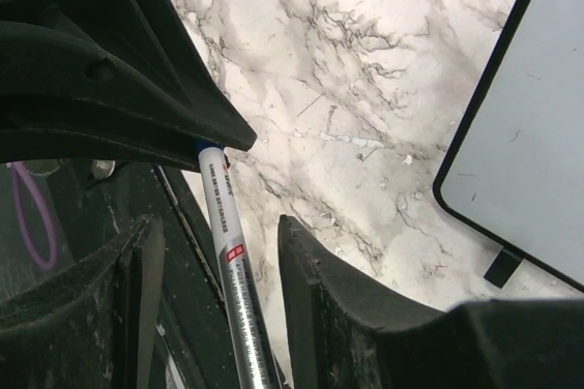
Can you tell which is nearer the fingertips, the whiteboard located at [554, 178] or the marker located at [256, 364]? the marker
